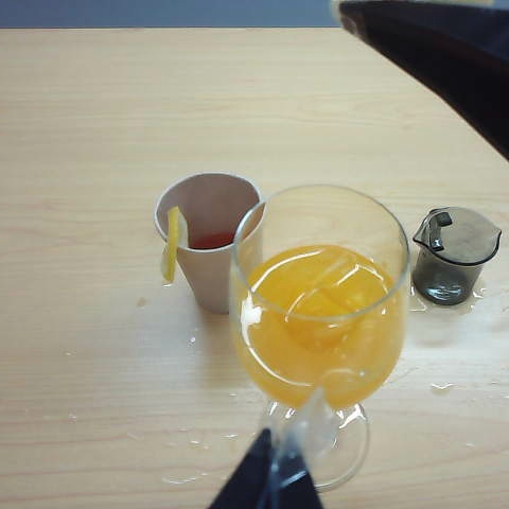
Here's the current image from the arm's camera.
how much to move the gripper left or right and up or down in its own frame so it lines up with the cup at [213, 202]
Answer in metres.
0.076 left and 0.062 down
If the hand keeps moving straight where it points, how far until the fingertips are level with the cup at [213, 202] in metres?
0.274
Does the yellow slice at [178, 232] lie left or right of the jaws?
left
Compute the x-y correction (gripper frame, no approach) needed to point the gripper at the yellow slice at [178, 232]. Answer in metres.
0.084 left and 0.056 down
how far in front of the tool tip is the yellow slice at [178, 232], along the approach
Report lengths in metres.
0.208
